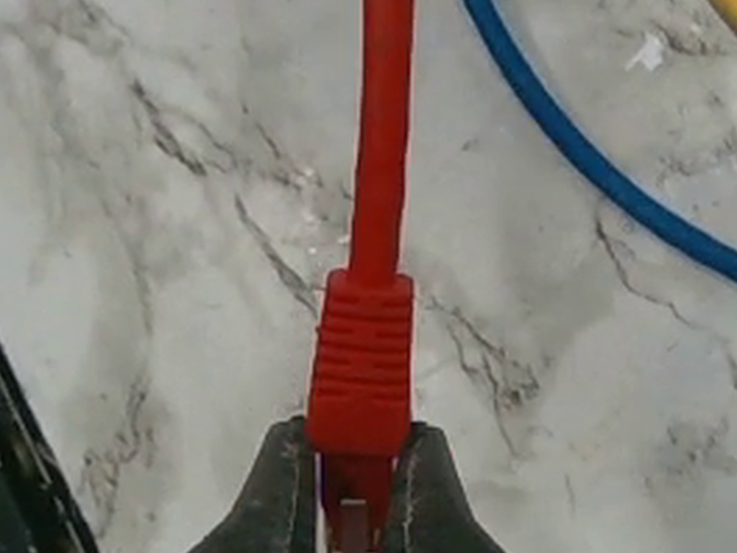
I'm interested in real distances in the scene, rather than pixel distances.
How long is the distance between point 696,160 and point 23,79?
0.561 feet

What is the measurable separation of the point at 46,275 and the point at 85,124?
0.040 meters

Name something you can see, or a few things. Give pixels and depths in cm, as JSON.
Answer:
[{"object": "red plug", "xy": [358, 367], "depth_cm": 13.5}]

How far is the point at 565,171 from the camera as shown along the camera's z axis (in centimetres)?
24.4

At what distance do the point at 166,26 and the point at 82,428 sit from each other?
103 millimetres

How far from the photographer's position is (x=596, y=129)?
242 mm

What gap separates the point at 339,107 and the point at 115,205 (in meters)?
0.063

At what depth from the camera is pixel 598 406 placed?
0.240 meters

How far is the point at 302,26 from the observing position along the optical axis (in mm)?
265

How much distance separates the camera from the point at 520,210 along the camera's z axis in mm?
247

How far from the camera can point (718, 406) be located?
232 millimetres

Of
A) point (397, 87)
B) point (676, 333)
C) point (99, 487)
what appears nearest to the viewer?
point (397, 87)

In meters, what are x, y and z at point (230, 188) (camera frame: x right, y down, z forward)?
(-0.033, -0.021, 0.269)

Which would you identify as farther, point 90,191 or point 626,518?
point 90,191

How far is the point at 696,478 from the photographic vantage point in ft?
0.763

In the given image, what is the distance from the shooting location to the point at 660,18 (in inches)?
9.41

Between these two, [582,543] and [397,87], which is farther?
[582,543]

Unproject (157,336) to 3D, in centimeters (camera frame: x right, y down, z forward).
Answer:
(-5.2, 1.5, 27.4)
